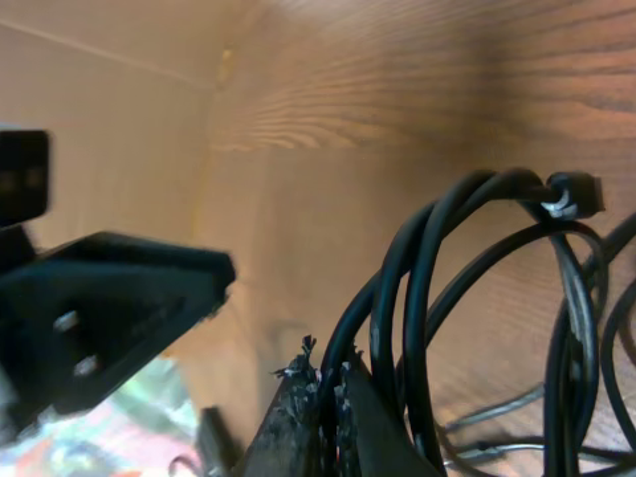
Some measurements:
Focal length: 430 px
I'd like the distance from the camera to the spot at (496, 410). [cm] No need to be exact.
23 centimetres from the camera.
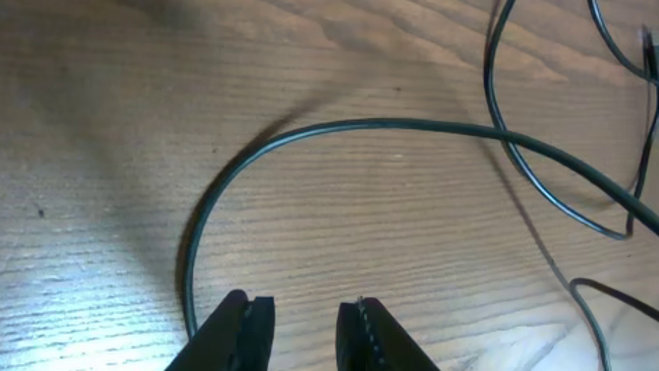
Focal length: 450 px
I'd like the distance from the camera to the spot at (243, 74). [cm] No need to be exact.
19 centimetres from the camera.
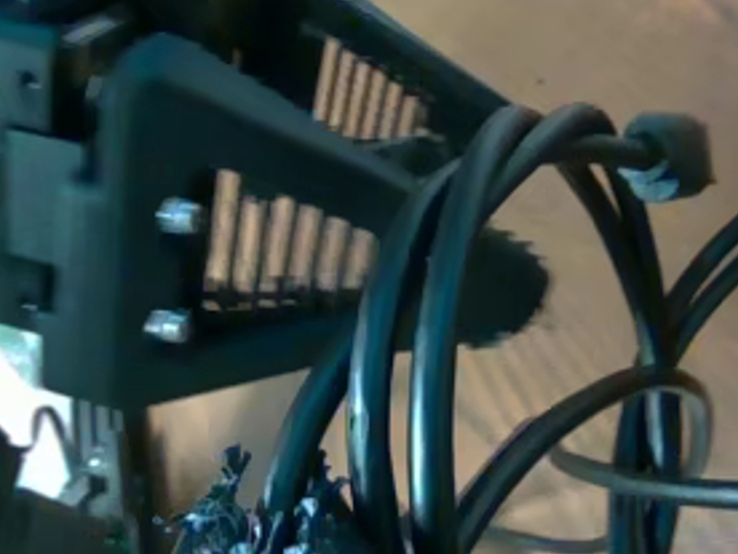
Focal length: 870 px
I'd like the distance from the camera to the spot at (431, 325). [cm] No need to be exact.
10 centimetres from the camera.
